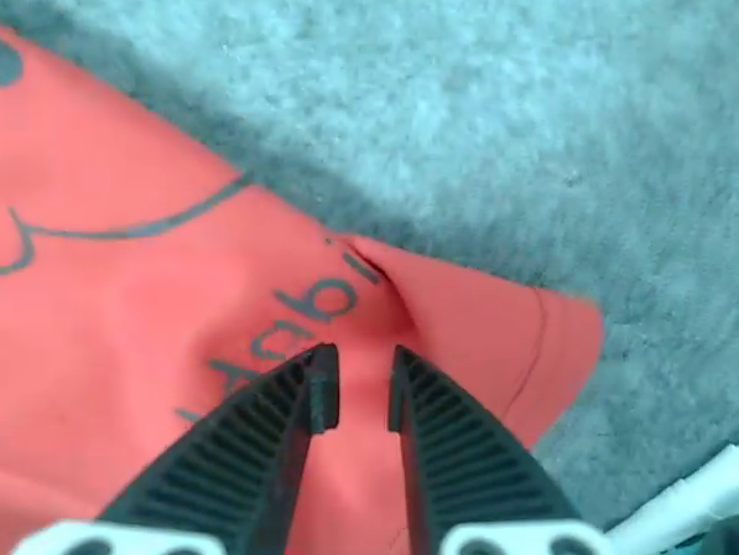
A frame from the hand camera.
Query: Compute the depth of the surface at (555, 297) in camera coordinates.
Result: The range from the camera to the surface at (555, 297) is 14.4 centimeters.
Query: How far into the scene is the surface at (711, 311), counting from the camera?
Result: From the lens, the surface at (711, 311) is about 15.1 centimeters away.
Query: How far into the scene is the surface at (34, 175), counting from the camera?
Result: From where the picture was taken, the surface at (34, 175) is about 12.3 centimeters away.
